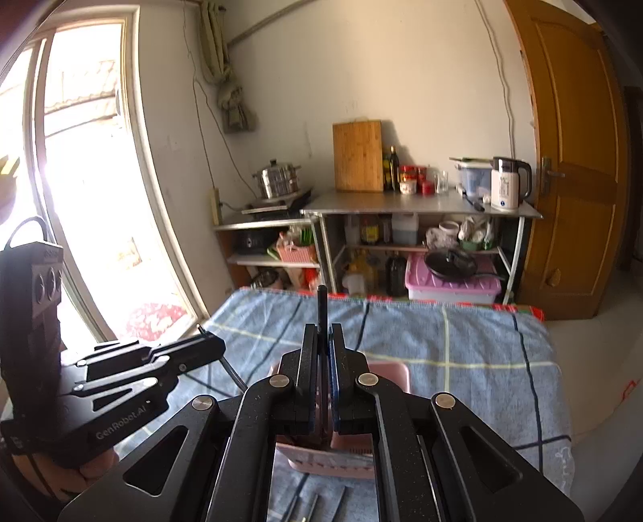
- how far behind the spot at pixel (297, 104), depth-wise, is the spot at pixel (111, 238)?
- 143 centimetres
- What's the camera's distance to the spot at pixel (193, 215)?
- 133 centimetres
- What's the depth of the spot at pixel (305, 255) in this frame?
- 135 centimetres
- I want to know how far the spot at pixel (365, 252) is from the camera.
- 161 centimetres
